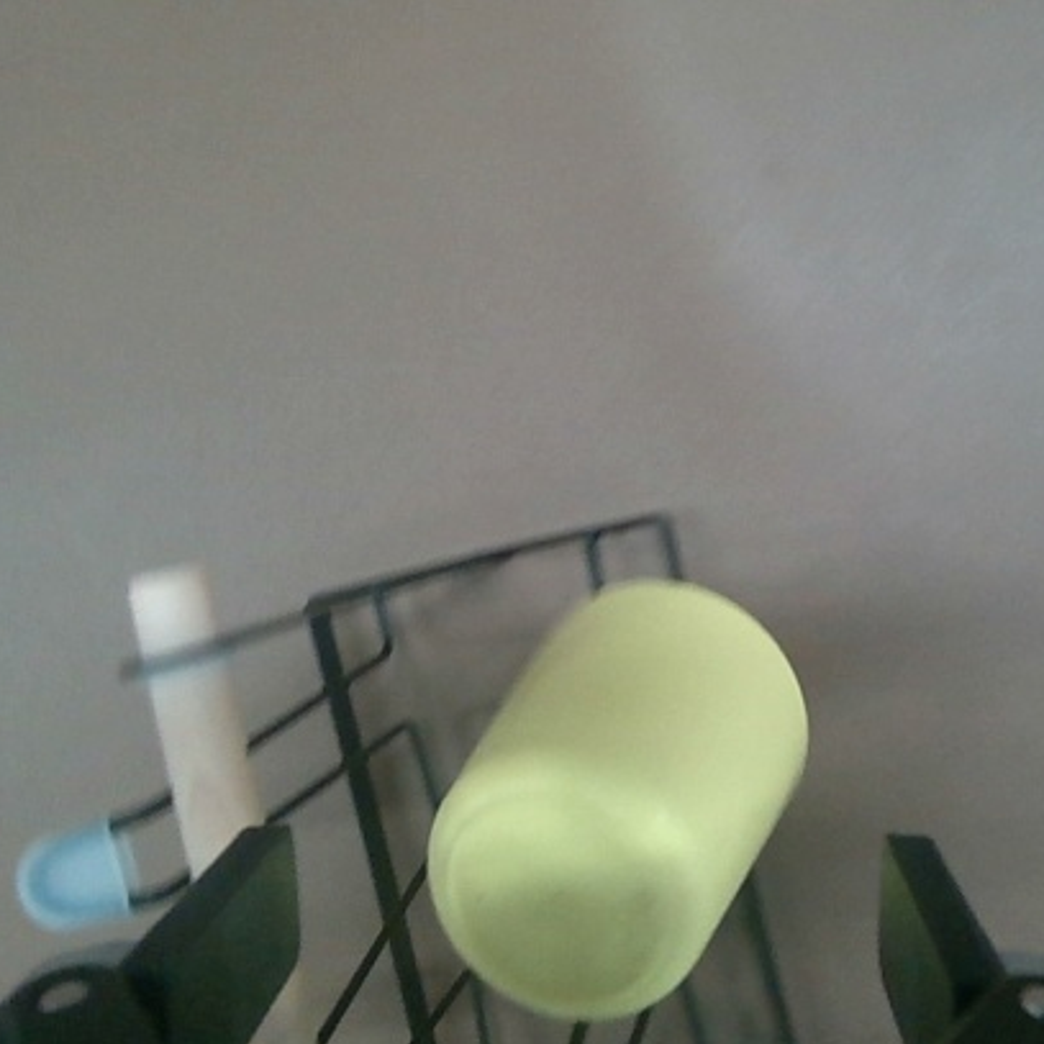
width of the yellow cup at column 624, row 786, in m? Best guess: 0.056 m.
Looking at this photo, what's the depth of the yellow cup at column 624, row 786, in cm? The camera is 17.0 cm from the yellow cup at column 624, row 786.
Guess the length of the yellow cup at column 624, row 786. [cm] Estimated 9.2 cm.
